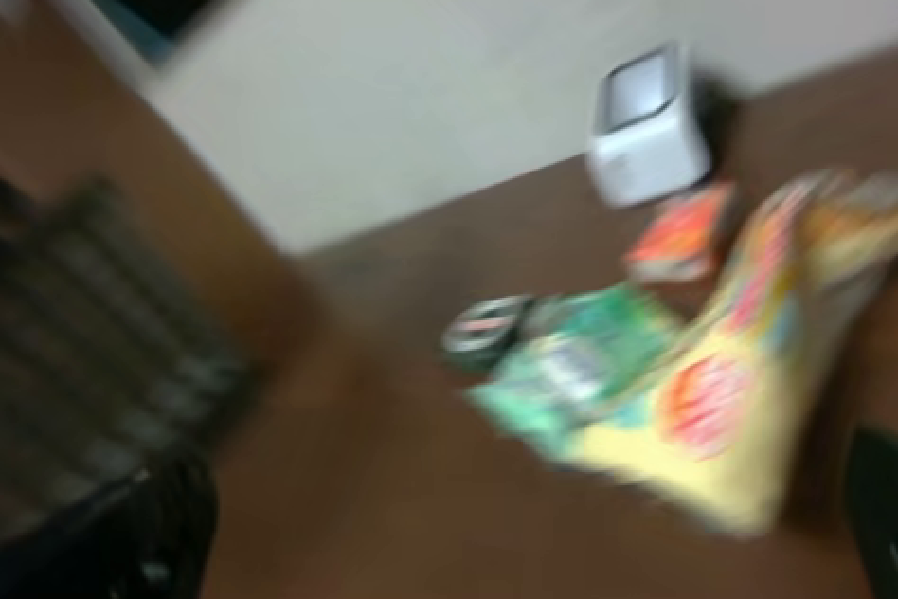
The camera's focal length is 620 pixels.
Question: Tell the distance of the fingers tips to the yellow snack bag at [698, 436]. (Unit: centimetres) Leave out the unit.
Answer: 15.6

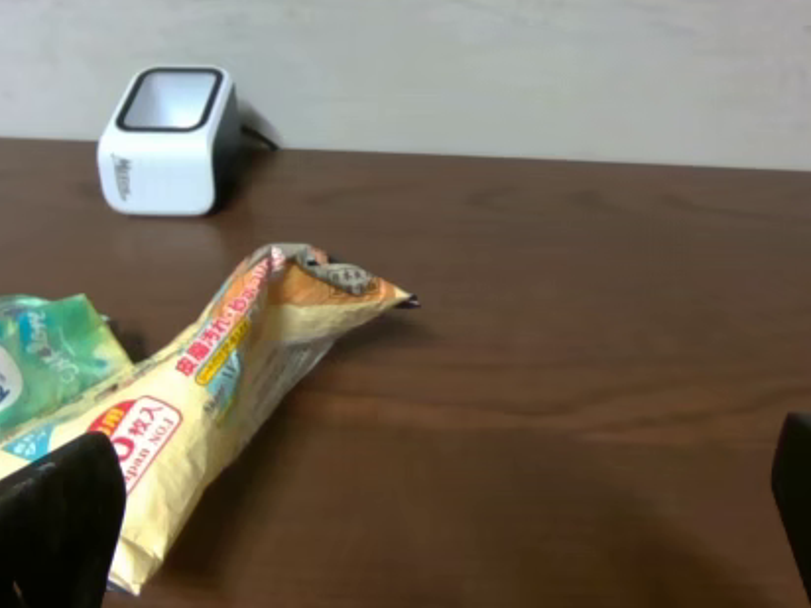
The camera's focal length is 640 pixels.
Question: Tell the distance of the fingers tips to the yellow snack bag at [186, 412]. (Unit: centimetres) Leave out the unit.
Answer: 16.9

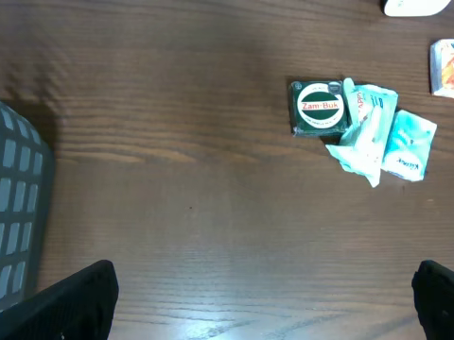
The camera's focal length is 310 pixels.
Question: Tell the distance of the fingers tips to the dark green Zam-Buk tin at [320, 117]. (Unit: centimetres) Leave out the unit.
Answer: 29.0

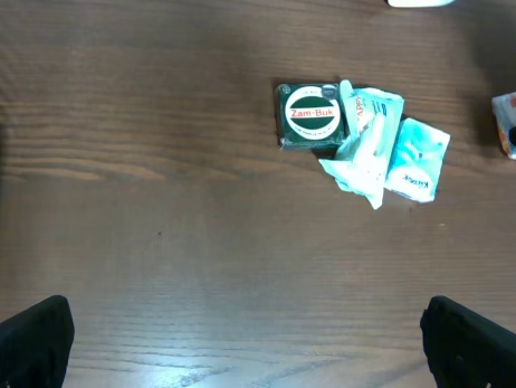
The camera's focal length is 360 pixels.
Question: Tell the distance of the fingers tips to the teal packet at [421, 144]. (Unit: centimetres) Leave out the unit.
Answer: 33.2

